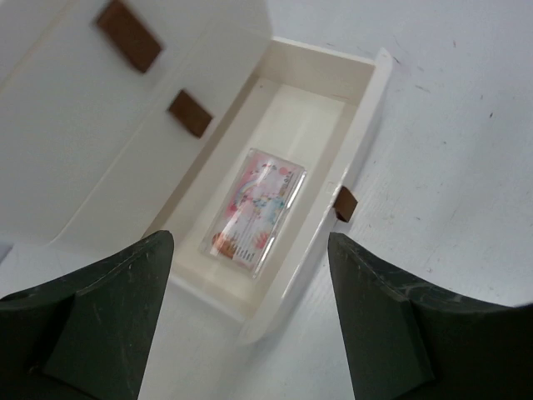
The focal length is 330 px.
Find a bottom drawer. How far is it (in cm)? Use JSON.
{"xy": [306, 108], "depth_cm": 35.8}
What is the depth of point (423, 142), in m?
0.330
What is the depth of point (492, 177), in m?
0.306
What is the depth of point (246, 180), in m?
0.333
